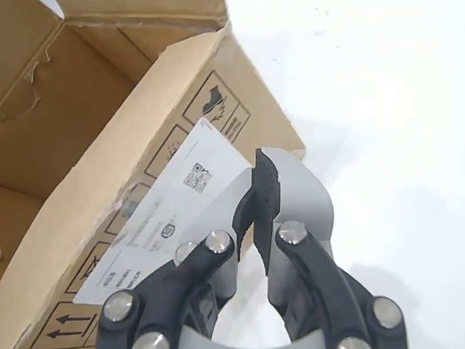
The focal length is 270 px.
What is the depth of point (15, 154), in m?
0.337
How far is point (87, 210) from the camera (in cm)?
15.0
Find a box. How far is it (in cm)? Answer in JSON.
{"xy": [54, 121], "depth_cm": 35.7}
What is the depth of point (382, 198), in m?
0.229
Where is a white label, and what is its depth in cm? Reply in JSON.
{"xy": [207, 162], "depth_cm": 18.4}
